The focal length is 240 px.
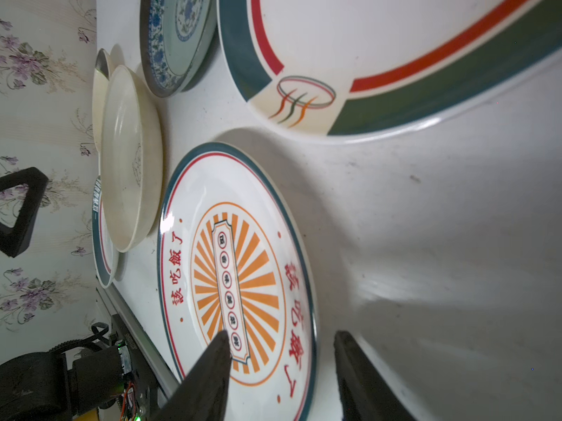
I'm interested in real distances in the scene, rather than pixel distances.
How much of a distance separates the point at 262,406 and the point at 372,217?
12.3 centimetres

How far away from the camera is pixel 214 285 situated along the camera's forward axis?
0.175 m

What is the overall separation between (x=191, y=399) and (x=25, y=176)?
25.6 cm

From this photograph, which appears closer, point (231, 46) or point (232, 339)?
point (231, 46)

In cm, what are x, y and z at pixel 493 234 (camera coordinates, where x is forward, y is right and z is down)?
(7.1, 6.3, 0.7)

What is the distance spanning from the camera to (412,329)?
0.088 metres

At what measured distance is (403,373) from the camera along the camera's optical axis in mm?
91

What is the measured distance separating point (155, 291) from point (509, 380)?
30.6 cm

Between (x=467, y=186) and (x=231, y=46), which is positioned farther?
(x=231, y=46)

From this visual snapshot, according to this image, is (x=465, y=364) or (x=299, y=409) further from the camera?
(x=299, y=409)

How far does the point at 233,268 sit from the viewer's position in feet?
0.516

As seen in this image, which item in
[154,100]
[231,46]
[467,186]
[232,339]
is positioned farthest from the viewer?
[154,100]

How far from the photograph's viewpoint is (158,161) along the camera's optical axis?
9.04 inches

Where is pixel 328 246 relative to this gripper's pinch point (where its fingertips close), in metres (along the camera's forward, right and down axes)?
(0.017, 0.024, -0.034)

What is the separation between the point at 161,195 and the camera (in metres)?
0.253

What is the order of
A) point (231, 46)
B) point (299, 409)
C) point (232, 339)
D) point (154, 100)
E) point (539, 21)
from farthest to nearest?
1. point (154, 100)
2. point (232, 339)
3. point (231, 46)
4. point (299, 409)
5. point (539, 21)

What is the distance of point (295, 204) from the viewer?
0.125m

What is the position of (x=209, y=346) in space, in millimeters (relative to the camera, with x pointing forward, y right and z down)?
(82, -25, 44)

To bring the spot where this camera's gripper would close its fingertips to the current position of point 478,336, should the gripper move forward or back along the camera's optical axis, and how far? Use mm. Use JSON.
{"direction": "back", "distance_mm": 20}

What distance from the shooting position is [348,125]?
3.30 inches

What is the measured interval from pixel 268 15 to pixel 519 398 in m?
0.173

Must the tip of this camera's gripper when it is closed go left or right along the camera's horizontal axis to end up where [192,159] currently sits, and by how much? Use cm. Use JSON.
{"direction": "left", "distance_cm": 6.1}

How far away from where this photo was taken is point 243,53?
0.417 ft

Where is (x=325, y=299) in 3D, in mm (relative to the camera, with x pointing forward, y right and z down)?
(114, 21, 40)

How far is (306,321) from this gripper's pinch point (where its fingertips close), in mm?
17

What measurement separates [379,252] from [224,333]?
0.224 ft

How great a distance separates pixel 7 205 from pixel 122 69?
0.443 metres
